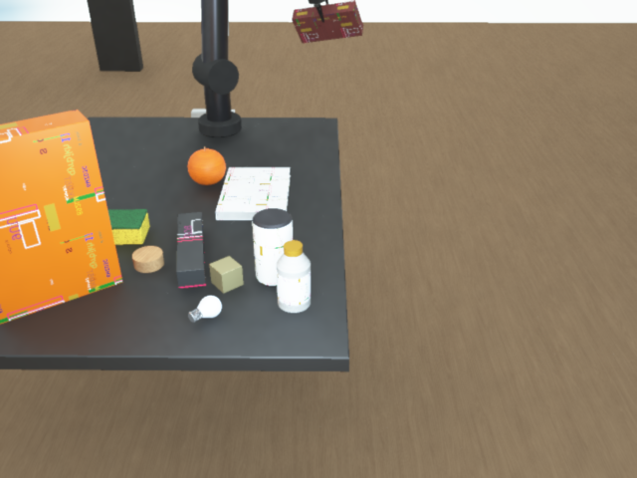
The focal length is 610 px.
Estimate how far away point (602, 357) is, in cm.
178.7
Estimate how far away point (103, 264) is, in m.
1.022
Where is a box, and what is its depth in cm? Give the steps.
Pixel: (332, 24)
Opposite edges: (295, 27), (361, 17)
Span in pixels = √((361 - 295)² + (27 - 17)²) = 67 px
Real span ≈ 18.7 cm
Distance = focal length × real span / span in pixels = 610 × 18.7 / 67 = 170.3 cm
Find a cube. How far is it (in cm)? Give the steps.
Pixel: (226, 274)
Opposite edges: (211, 280), (241, 268)
Span in pixels = √((241 - 211)² + (280 - 268)²) = 32 px
Real span ≈ 5.6 cm
Distance = focal length × real span / span in pixels = 610 × 5.6 / 32 = 106.8 cm
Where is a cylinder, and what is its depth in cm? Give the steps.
Pixel: (147, 259)
Opposite edges: (133, 262), (162, 256)
Span in pixels = √((162 - 133)² + (262 - 256)²) = 30 px
Real span ≈ 5.1 cm
Distance = focal length × real span / span in pixels = 610 × 5.1 / 30 = 103.7 cm
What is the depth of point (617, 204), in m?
2.564
